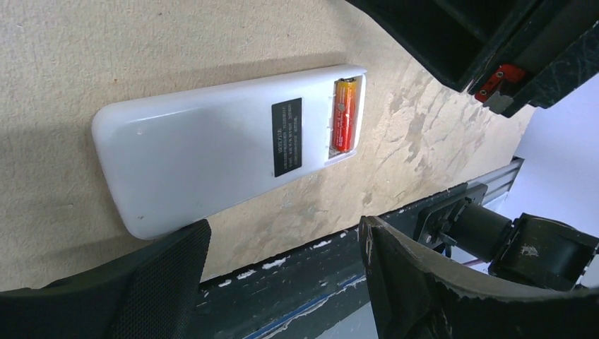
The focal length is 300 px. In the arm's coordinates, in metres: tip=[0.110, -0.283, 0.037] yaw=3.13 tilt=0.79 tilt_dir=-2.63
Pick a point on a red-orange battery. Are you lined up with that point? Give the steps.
Red-orange battery: at (344, 109)
Where the gripper would land if lowered vertically: (252, 196)
Error right in the picture ≈ 0.047 m
Error up in the picture ≈ 0.046 m
Picture right, in the arm's axes = (cos(yaw), sin(yaw)) = (cos(3.13), sin(3.13)) = (-1.000, 0.012)
Picture up, in the arm's axes = (-sin(yaw), cos(yaw)) = (-0.012, -1.000)
Move = error right × picture right + error up × picture up = 0.047 × (-1.000, 0.012) + 0.046 × (-0.012, -1.000) = (-0.048, -0.045) m
Target = tip + move = (0.110, -0.283) + (-0.048, -0.045) = (0.062, -0.328) m
Distance to move = √((-0.048)² + (-0.045)²) = 0.066 m
Lined up (within 0.02 m)? 0.066 ≥ 0.02, so no
